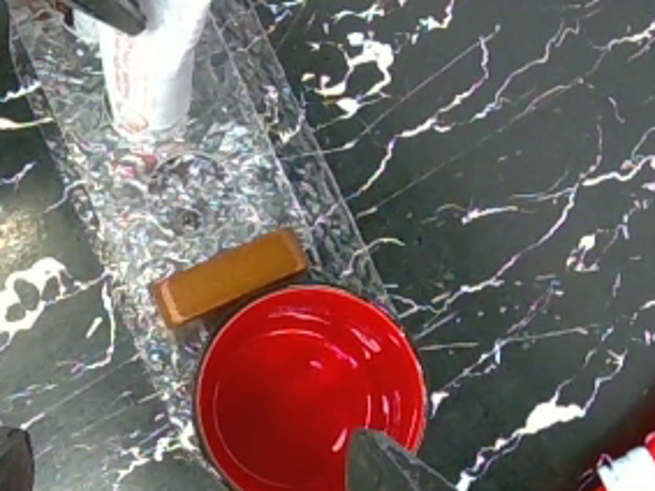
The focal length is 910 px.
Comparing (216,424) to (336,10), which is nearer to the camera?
(216,424)

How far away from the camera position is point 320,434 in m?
0.38

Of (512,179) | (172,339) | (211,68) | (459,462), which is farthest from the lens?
(512,179)

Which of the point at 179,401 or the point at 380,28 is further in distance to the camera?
the point at 380,28

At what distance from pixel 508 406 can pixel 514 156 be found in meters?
0.12

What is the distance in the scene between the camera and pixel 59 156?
0.43 m

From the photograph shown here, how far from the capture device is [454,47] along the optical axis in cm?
46.7

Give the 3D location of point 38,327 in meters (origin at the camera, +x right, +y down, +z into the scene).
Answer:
(-0.136, 0.038, 0.412)

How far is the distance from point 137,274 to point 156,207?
0.091 ft

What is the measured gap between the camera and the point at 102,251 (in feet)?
1.39

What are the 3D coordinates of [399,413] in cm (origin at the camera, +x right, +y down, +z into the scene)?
(2.7, 6.4, 34.9)

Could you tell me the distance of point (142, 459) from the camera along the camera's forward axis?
406 millimetres

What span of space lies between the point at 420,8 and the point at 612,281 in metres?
0.16

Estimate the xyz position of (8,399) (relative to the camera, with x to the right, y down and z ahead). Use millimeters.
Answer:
(-148, 71, 403)

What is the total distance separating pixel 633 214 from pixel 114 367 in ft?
0.85

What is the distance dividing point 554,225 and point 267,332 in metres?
0.17

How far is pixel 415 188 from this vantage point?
17.69 inches

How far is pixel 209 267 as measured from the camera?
0.34 m

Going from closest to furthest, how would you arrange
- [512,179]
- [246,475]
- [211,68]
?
[246,475]
[211,68]
[512,179]

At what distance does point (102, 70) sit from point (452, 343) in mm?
202

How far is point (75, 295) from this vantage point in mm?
417

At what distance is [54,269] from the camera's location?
16.47 inches

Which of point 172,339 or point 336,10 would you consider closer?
point 172,339
